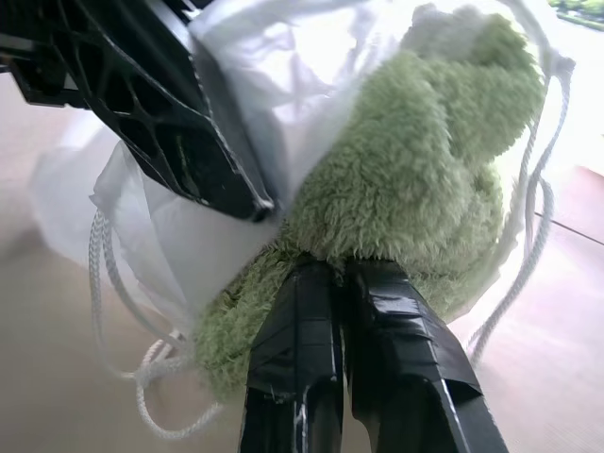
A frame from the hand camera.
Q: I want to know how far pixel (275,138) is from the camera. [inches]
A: Its depth is about 3.1 in.
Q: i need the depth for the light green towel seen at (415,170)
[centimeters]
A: 7.4 cm from the camera.
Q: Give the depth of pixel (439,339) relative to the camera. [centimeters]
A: Close to 6.2 cm.
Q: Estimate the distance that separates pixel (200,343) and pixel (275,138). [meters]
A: That's roughly 0.051 m.
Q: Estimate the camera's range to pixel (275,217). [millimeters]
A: It's 84 mm away.
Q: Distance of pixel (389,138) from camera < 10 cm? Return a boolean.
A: true
